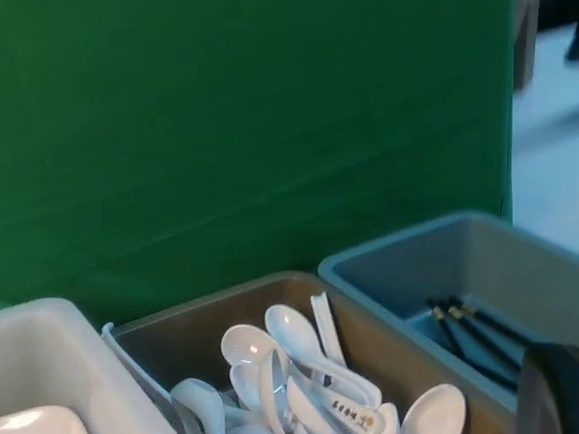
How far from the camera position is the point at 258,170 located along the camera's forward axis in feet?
2.32

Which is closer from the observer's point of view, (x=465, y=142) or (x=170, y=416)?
(x=170, y=416)

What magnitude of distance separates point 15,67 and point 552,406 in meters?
0.52

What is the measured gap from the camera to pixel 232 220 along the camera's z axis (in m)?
0.71

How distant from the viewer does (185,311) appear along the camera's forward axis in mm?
699

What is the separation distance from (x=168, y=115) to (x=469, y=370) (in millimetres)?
317

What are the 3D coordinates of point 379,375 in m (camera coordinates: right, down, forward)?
(0.079, 0.139, 0.686)

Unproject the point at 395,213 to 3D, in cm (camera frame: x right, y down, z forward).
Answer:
(11.3, -0.4, 83.5)

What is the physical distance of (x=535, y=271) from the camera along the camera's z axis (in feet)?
2.70

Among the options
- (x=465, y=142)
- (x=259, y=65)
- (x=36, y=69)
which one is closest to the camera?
(x=36, y=69)

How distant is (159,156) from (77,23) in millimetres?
130

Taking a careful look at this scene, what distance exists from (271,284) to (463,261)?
0.26m

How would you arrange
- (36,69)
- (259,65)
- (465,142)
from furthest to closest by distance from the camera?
(465,142) → (259,65) → (36,69)

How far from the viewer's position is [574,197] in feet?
3.77

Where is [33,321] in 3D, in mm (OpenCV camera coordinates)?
(-199, 81, 603)

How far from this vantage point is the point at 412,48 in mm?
755

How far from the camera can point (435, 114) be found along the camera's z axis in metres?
0.81

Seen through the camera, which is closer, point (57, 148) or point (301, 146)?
point (57, 148)

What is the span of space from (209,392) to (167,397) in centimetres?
3.6

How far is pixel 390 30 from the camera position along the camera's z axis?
731 mm

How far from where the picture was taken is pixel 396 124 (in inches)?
30.89

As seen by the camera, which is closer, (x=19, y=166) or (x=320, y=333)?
(x=19, y=166)

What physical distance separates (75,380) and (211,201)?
7.71 inches
